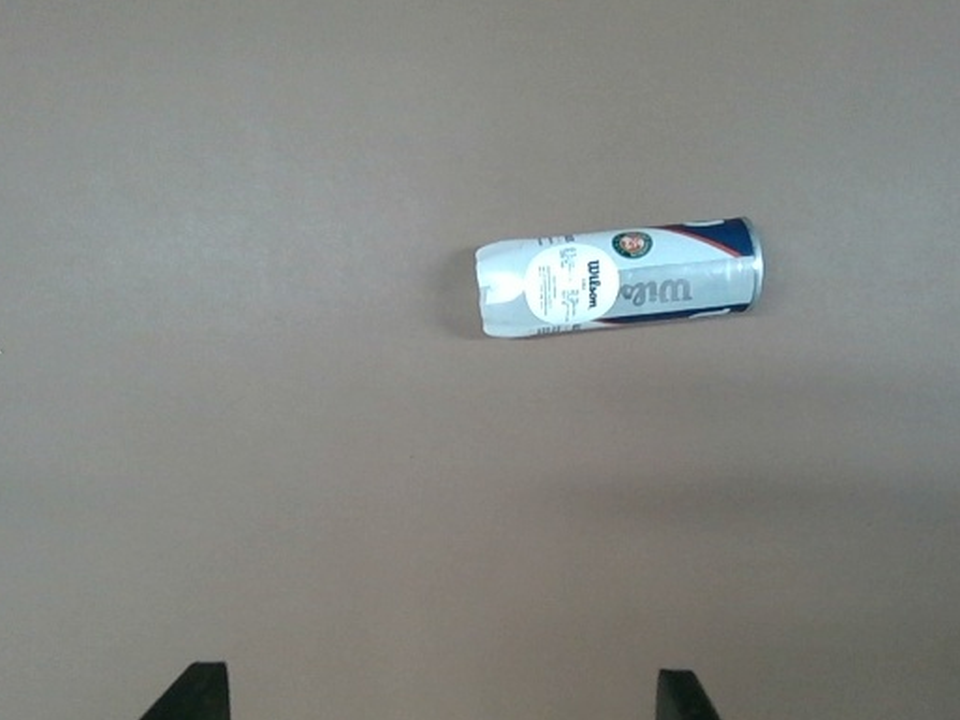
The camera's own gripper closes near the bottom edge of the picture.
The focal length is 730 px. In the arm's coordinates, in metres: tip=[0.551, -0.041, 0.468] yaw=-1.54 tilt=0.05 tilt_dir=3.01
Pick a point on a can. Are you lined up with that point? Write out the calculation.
Can: at (685, 270)
Going straight down, the gripper lands at: (483, 432)
Error right in the picture: about 0.154 m
Error up in the picture: about 0.129 m
Picture right, in the arm's axes = (cos(yaw), sin(yaw)) = (cos(-1.54), sin(-1.54)) = (0.031, -1.000)
Picture up, in the arm's axes = (-sin(yaw), cos(yaw)) = (1.000, 0.031)
Move = error right * picture right + error up * picture up = 0.154 * (0.031, -1.000) + 0.129 * (1.000, 0.031) = (0.134, -0.150) m
Target = tip + move = (0.551, -0.041) + (0.134, -0.150) = (0.685, -0.191) m
Length of the move = sqrt(0.134^2 + (-0.150)^2) = 0.201 m
Lined up (within 0.02 m)? 0.201 >= 0.02, so no
